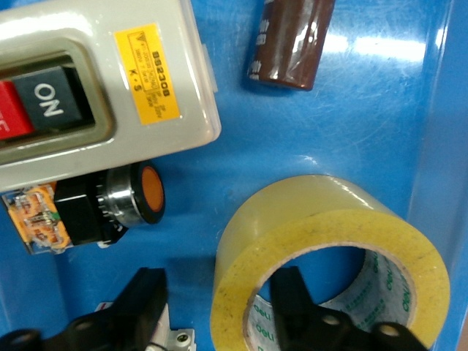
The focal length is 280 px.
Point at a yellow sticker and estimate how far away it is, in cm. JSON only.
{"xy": [150, 75], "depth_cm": 9.5}
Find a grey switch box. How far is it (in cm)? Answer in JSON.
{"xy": [95, 94], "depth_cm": 9.4}
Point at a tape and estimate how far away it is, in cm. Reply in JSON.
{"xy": [328, 256], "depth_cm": 17.7}
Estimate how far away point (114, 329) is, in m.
0.103
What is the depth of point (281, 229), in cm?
11.6
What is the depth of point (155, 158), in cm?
15.5
